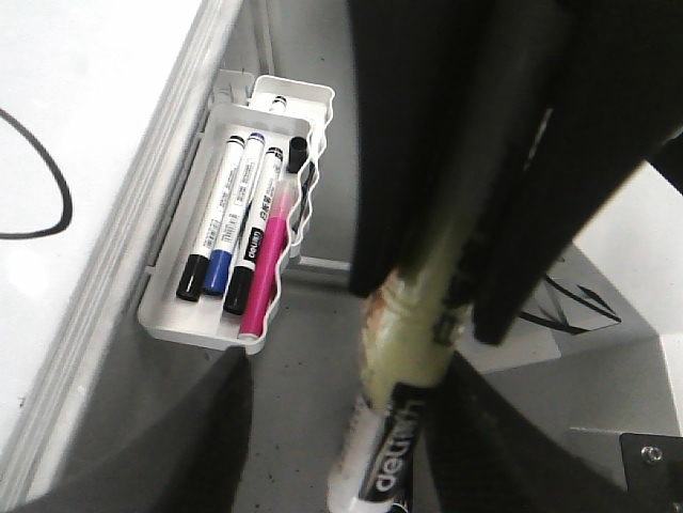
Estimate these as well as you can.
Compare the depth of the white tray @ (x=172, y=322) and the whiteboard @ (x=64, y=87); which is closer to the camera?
The whiteboard.
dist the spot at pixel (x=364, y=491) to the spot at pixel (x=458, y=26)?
9.1 centimetres.
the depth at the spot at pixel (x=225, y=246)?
39.6 centimetres.
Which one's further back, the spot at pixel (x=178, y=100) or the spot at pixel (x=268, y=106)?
The spot at pixel (x=268, y=106).
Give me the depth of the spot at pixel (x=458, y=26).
6.9 centimetres.
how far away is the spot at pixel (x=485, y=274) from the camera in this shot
8.7 centimetres.
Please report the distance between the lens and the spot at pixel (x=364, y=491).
11.0 centimetres.
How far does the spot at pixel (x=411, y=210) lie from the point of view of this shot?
8.6 centimetres.
